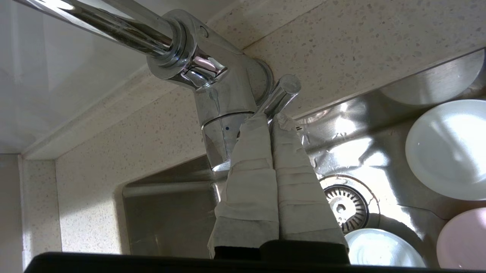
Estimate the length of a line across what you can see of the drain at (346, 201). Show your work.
Actual size ≈ 7.5 cm
Opposite edges: (338, 185), (359, 228)
Apparent size = √((359 - 338)² + (228 - 185)²) = 48 px
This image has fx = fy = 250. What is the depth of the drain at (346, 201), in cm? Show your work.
Distance = focal length × actual size / apparent size = 250 × 7.5 / 48 = 39.1 cm
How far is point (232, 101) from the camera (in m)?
0.175
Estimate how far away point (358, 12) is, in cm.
21.8
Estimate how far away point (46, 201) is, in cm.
41.4
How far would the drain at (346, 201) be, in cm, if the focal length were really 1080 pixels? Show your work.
Distance = focal length × actual size / apparent size = 1080 × 7.5 / 48 = 168.8 cm
